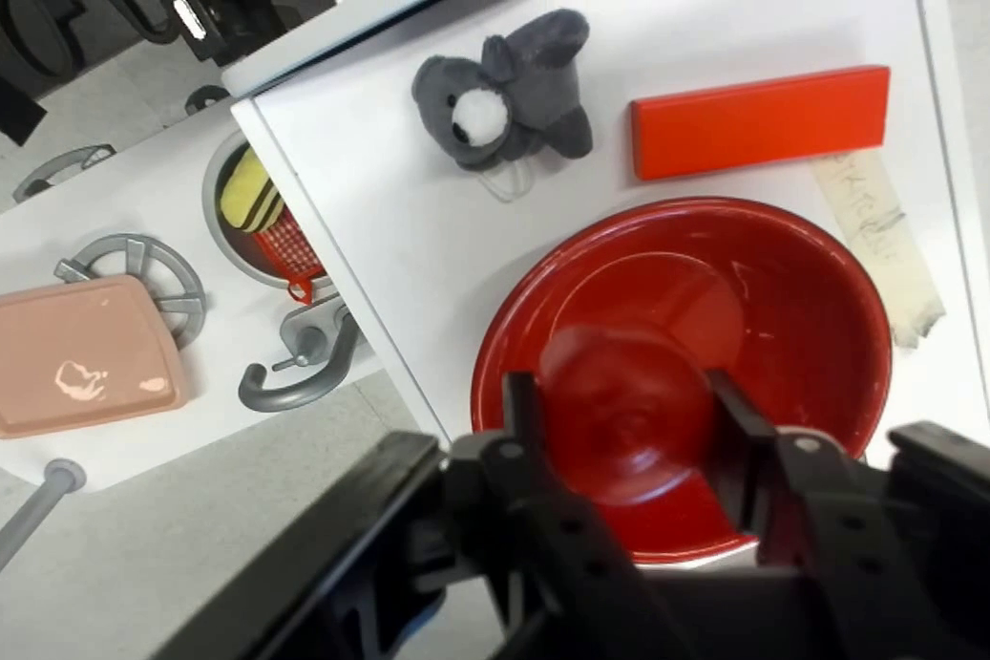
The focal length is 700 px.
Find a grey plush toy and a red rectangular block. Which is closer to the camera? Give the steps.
Grey plush toy: pixel (501, 108), depth ≈ 22.9 cm
Red rectangular block: pixel (807, 116), depth ≈ 25.8 cm
Comparison: 22.9 < 25.8
Closer to the camera: grey plush toy
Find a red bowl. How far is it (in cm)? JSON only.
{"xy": [717, 273], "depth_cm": 29.5}
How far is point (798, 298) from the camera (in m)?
0.276
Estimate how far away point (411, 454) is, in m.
0.121
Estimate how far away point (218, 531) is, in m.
1.395
